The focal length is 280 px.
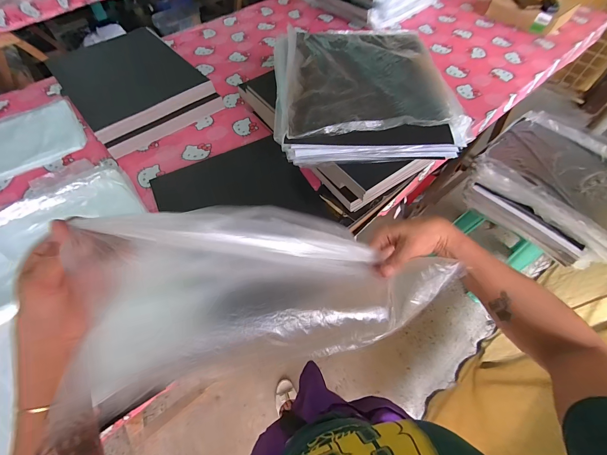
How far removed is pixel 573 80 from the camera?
5.118ft

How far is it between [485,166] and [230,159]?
3.031 ft

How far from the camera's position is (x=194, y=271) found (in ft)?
1.144

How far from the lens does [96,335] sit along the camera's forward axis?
292 millimetres

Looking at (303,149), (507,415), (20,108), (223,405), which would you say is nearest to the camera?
(303,149)

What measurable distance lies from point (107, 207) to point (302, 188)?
0.528 metres

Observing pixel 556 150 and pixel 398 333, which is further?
pixel 398 333

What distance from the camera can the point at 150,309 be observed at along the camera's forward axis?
1.101ft

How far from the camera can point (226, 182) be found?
0.673m

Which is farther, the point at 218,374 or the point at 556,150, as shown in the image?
the point at 218,374

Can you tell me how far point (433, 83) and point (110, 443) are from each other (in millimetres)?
1781

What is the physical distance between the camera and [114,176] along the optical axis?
0.805 meters

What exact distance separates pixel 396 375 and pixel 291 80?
1.388m

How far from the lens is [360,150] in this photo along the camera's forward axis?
645 millimetres

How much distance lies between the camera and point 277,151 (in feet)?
2.268

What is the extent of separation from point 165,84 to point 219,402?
57.53 inches

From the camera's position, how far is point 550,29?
45.61 inches

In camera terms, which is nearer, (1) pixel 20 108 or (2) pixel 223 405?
(1) pixel 20 108

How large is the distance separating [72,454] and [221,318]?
0.626 feet

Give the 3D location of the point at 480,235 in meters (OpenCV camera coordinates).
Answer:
(1.171, 0.054, 1.841)

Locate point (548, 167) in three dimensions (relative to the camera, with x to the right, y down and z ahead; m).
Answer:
(0.927, -0.229, 1.051)

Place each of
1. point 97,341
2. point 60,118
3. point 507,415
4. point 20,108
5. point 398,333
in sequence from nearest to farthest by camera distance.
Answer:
point 97,341, point 507,415, point 60,118, point 20,108, point 398,333

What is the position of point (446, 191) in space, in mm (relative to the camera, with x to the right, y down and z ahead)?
(864, -215, 1677)
